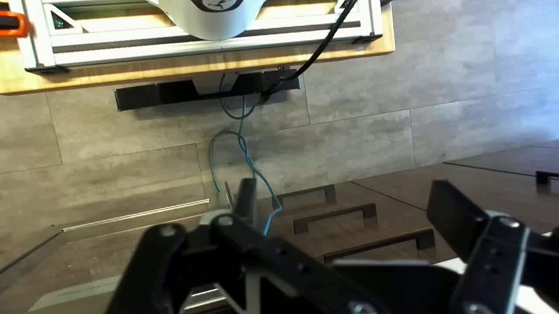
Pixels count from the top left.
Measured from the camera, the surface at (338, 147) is 1.32 m away.
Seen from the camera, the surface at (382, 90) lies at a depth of 1.34 m.
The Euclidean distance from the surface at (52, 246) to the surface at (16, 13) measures 0.76 m.
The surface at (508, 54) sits 1.45 m from the camera.
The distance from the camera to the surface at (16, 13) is 0.39 m.
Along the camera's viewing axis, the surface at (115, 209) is 1.15 m out.
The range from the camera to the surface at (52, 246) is 0.92 m.
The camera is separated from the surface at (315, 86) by 1.28 m.
